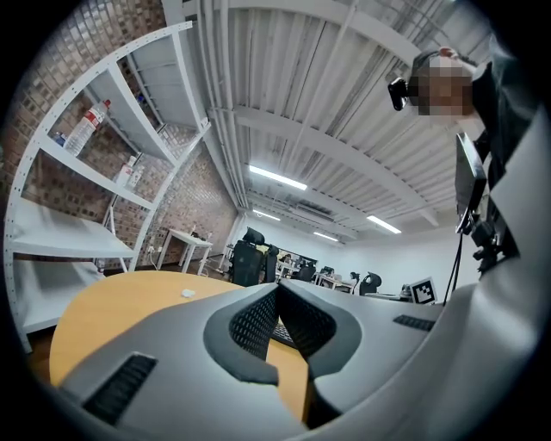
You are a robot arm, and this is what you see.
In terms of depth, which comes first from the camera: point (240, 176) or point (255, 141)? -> point (255, 141)
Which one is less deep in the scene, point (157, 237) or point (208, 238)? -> point (157, 237)
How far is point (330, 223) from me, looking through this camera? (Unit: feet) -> 13.5 ft
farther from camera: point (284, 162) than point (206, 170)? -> yep
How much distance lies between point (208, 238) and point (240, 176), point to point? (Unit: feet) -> 5.3 ft
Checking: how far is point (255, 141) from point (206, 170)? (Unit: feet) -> 3.6 ft
